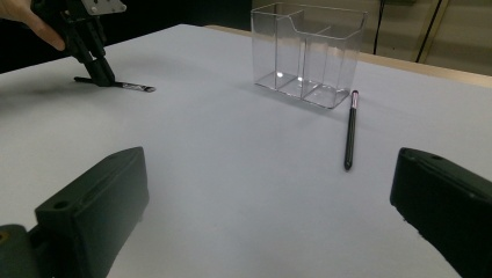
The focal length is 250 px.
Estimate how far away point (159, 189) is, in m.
0.23
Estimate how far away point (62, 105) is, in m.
0.35
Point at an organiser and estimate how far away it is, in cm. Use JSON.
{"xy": [306, 36], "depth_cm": 27.7}
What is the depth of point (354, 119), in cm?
28.0
